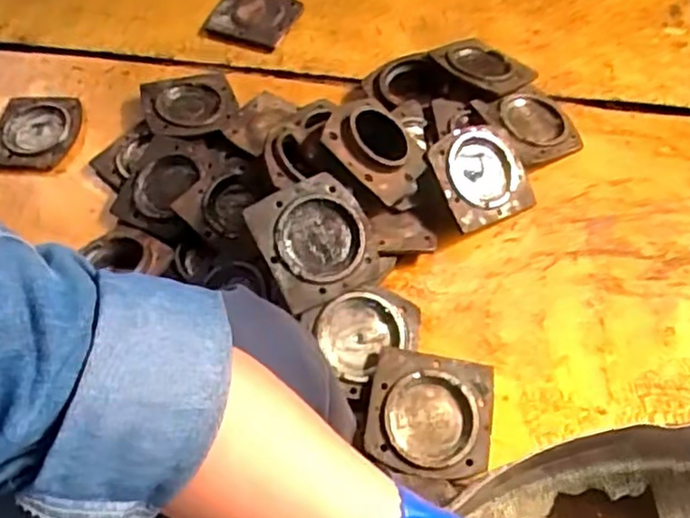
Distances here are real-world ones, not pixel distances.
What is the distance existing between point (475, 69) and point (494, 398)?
731 mm

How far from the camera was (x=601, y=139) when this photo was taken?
4.083 feet

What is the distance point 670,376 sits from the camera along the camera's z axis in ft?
3.084

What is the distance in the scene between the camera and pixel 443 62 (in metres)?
1.419

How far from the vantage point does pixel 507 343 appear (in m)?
0.978

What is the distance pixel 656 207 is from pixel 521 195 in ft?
0.731

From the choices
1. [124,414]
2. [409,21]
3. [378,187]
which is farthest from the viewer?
[409,21]

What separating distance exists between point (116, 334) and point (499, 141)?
0.975 meters

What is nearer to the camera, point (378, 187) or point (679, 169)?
point (378, 187)

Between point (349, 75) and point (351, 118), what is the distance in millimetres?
536

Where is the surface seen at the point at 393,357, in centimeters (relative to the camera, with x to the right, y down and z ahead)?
(6.6, 13.4, 90.3)

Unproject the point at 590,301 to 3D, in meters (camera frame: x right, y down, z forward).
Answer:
(0.374, 0.064, 1.011)

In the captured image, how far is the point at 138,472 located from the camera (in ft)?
0.931

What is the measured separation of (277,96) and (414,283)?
64.1 centimetres

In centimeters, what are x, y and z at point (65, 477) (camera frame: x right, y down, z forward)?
(-11.3, 8.9, 26.9)

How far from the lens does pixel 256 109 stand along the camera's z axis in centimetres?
144.8

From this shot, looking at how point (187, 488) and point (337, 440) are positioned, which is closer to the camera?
point (187, 488)

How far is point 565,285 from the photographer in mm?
1035

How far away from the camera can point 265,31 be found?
1818 millimetres

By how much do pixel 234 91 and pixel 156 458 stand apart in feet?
4.276

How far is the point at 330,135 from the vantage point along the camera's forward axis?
104.4cm

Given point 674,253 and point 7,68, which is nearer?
point 674,253

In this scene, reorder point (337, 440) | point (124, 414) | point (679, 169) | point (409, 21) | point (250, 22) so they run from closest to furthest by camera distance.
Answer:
point (124, 414) < point (337, 440) < point (679, 169) < point (409, 21) < point (250, 22)
